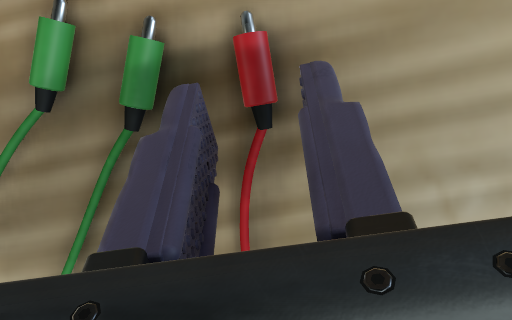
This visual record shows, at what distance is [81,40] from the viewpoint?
18.7 cm

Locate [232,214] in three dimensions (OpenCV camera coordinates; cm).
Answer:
(-1.0, 2.4, 19.3)

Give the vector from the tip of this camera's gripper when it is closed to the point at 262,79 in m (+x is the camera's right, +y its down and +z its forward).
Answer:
(0.002, -0.013, 0.017)

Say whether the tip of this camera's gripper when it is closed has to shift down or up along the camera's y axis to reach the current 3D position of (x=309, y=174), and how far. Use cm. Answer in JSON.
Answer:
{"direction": "down", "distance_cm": 2.1}

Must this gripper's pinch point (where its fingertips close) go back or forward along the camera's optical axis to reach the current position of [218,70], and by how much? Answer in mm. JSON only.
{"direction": "forward", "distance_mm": 32}

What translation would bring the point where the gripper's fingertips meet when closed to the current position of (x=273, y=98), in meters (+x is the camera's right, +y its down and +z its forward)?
(0.007, -0.006, 0.020)

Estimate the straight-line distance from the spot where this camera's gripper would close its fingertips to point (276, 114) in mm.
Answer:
33

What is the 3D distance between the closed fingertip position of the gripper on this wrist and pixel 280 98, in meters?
0.03

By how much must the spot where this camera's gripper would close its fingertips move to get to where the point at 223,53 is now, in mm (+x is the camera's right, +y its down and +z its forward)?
(-14, -27, 30)

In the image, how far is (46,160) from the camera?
19.7cm

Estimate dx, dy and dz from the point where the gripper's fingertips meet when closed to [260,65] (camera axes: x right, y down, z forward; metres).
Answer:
(0.002, -0.019, 0.017)

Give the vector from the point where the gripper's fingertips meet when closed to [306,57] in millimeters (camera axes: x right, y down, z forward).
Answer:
(21, -24, 27)

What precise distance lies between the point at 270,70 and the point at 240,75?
0.040ft

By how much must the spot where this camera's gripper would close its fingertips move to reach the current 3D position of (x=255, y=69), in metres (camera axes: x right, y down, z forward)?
(0.000, -0.017, 0.016)

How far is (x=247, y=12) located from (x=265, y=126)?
0.148 feet

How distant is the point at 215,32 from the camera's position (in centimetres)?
18.2

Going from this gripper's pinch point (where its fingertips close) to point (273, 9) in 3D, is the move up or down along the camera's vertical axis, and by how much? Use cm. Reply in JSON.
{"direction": "up", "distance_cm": 4.4}

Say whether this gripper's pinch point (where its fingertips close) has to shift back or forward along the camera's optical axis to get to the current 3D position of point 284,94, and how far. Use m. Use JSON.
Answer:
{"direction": "forward", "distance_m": 0.031}

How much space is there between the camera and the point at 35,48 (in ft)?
0.58

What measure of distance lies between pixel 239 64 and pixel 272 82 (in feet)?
0.05
